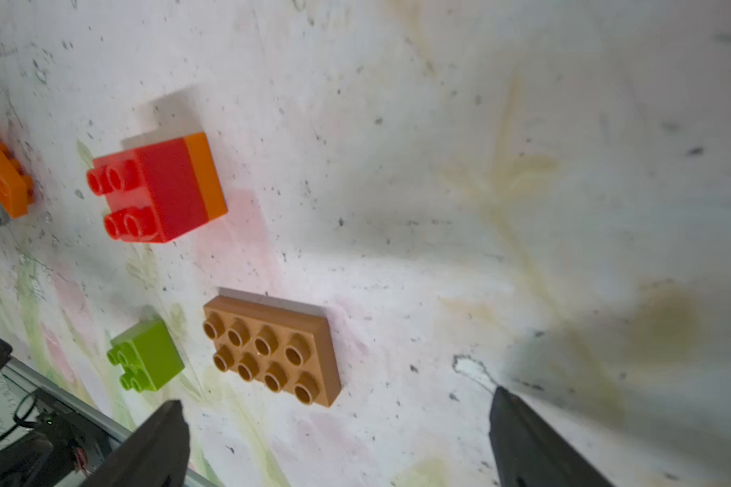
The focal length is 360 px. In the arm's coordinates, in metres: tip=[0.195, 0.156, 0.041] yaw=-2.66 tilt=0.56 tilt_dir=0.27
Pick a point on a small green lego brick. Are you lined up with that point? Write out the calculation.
Small green lego brick: at (142, 350)
Where the gripper would land: (392, 340)
Error right in the picture ≈ -0.143 m
Error up in the picture ≈ -0.058 m
Picture right, in the arm's axes = (cos(yaw), sin(yaw)) = (cos(-2.66), sin(-2.66)) = (-0.886, -0.463)
Picture up, in the arm's axes = (-sin(yaw), cos(yaw)) = (0.463, -0.886)
Move = error right × picture right + error up × picture up = -0.143 × (-0.886, -0.463) + (-0.058) × (0.463, -0.886) = (0.100, 0.118) m
New position = tip + move = (0.195, 0.156) + (0.100, 0.118) = (0.295, 0.274) m
Length of the move = √(0.100² + 0.118²) = 0.155 m
Lined up (within 0.02 m)? 0.155 ≥ 0.02, so no
